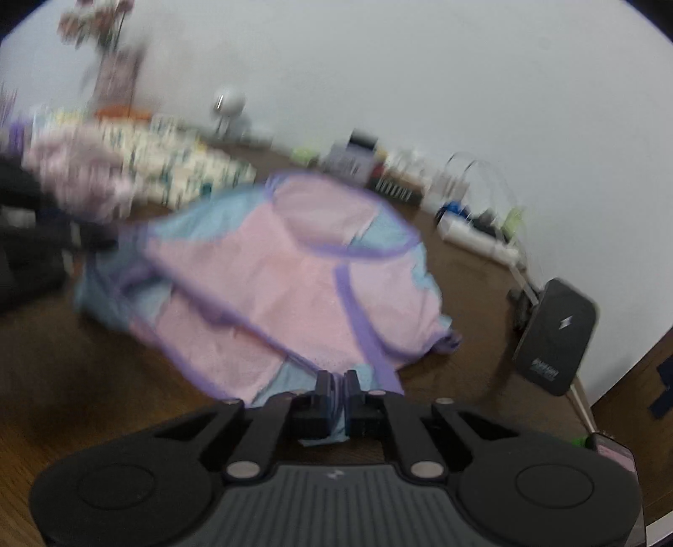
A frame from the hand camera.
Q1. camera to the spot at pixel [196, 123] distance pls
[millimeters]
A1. about 698 mm

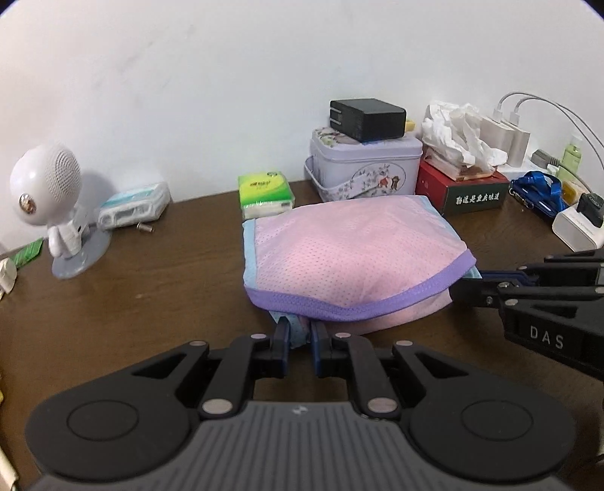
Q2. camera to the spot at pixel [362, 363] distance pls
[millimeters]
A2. about 79 mm

